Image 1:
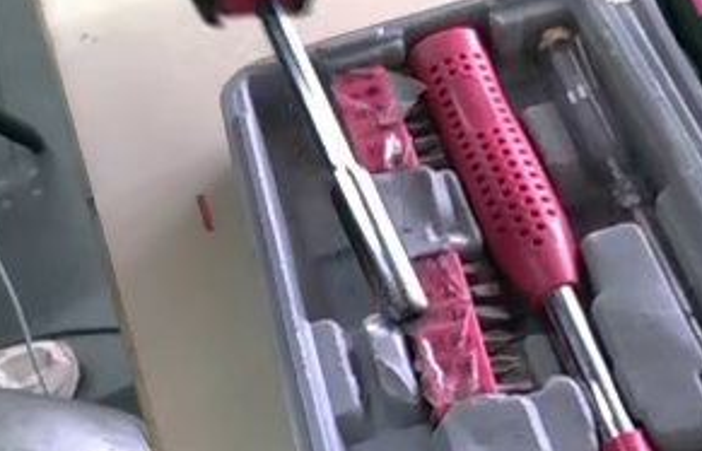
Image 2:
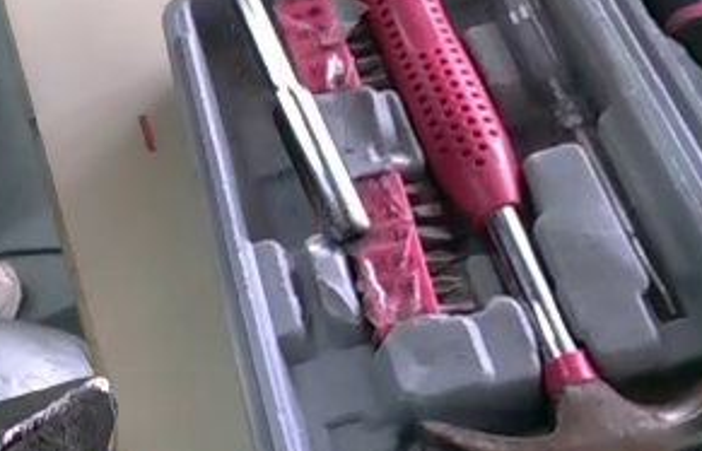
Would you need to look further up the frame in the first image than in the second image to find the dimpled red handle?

no

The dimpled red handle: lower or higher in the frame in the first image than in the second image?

lower

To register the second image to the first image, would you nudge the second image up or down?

down

